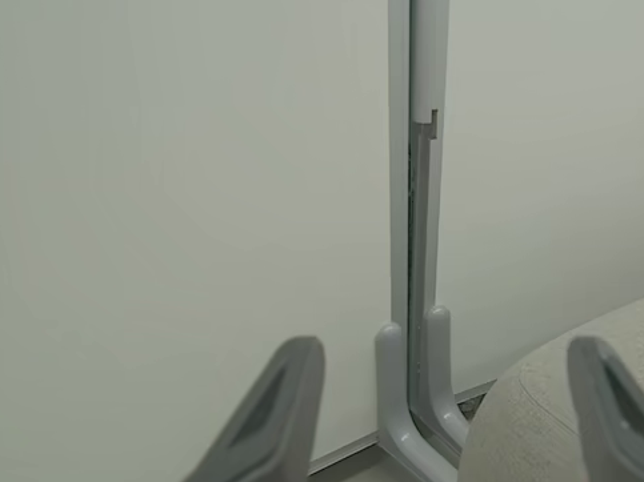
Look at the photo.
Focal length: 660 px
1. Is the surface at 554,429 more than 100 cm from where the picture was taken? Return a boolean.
False
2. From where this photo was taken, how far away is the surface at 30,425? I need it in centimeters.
64.1
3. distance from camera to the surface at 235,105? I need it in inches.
25.2
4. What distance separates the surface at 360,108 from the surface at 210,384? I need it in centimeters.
33.1
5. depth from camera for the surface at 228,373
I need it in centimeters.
72.9
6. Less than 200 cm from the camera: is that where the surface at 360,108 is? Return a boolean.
True
